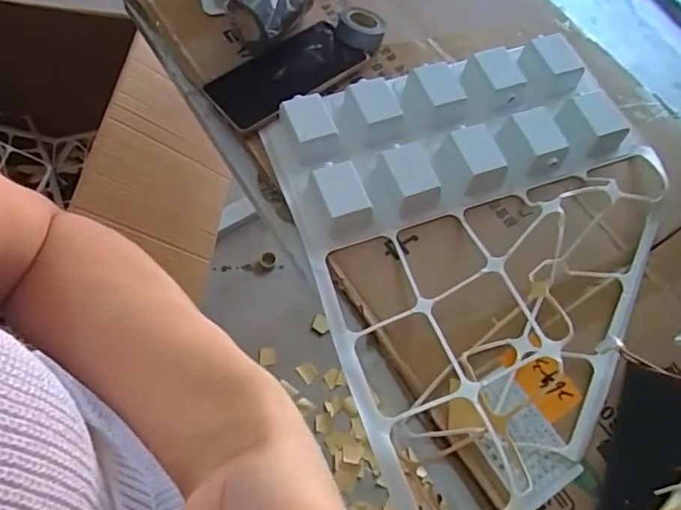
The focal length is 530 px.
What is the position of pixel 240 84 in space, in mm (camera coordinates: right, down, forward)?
(-106, -181, 557)

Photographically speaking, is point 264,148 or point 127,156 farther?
point 127,156

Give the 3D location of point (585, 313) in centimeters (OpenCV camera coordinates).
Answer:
(22.3, 5.4, 48.1)

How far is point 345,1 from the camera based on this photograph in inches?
24.15

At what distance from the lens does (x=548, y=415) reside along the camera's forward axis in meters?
0.423

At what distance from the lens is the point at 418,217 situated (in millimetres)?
491

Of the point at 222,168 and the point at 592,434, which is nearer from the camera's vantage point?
the point at 592,434

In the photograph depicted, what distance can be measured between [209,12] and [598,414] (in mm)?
561

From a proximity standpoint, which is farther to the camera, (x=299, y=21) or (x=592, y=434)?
(x=299, y=21)

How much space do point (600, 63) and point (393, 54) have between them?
0.243 m

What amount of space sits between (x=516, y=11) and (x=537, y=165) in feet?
0.769

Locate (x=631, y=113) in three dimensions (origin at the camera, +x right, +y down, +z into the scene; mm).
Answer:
(300, -146, 544)

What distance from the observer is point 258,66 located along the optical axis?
56.6 centimetres

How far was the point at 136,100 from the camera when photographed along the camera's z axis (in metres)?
0.745

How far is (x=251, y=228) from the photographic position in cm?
119.3

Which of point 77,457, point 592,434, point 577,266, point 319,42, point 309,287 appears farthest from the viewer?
point 309,287

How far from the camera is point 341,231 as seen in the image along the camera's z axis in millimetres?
467

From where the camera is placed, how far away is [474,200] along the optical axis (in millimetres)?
504

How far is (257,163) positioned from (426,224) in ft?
0.567

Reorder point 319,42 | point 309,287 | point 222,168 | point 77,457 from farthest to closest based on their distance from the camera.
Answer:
1. point 309,287
2. point 222,168
3. point 319,42
4. point 77,457

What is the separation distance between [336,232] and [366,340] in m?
0.098

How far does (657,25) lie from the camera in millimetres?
1538

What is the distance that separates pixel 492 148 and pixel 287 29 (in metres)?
0.259
